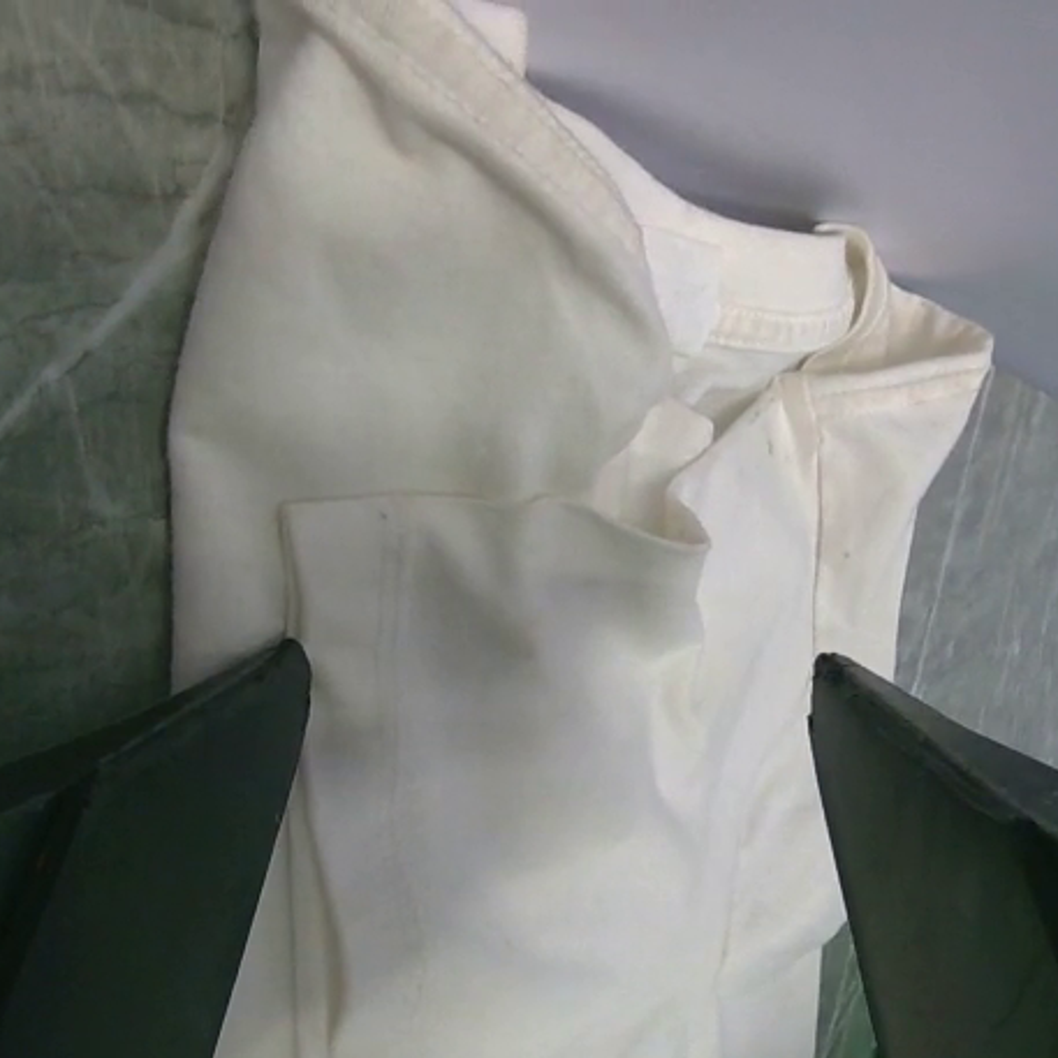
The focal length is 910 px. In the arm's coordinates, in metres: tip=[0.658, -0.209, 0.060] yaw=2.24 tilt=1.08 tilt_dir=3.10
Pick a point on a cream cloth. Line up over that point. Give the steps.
Cream cloth: at (501, 461)
Going straight down, the gripper lands at: (411, 634)
Gap right in the picture ≈ 0.019 m
Gap up in the picture ≈ 0.032 m
Picture right, in the arm's axes = (cos(yaw), sin(yaw)) = (cos(2.24), sin(2.24)) = (-0.620, 0.784)
Picture up, in the arm's axes = (-sin(yaw), cos(yaw)) = (-0.784, -0.620)
Move = gap right * picture right + gap up * picture up = 0.019 * (-0.620, 0.784) + 0.032 * (-0.784, -0.620) = (-0.037, -0.005) m
Goal = tip + move = (0.658, -0.209) + (-0.037, -0.005) = (0.621, -0.214) m
Length of the move = sqrt((-0.037)^2 + (-0.005)^2) = 0.037 m
Lined up before moving (within 0.02 m)? 0.037 >= 0.02, so no
